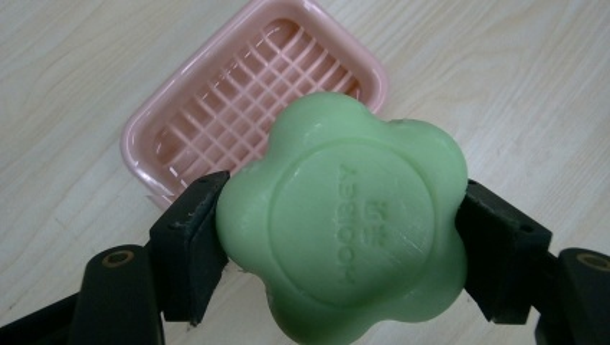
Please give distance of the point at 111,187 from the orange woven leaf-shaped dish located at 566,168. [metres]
I'd need a view that shows the orange woven leaf-shaped dish, and this one doesn't.

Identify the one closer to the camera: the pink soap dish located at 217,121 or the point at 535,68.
The pink soap dish located at 217,121 is the nearer one.

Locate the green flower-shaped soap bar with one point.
343,216

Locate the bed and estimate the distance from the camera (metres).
I don't see a bed.

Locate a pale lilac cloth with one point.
I can't see the pale lilac cloth here.

